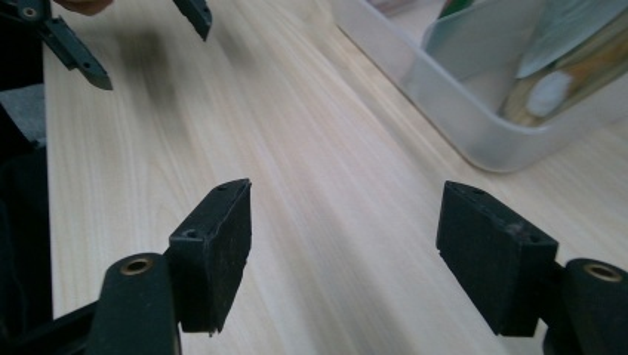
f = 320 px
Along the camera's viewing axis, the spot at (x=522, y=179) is 19.6 cm out.
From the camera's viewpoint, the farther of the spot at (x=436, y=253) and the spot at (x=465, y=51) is the spot at (x=465, y=51).
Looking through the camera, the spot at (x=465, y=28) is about 19.7 cm away.
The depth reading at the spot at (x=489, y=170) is 19.3 cm.
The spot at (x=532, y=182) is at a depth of 19.4 cm.
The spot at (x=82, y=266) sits 19.0 cm from the camera.
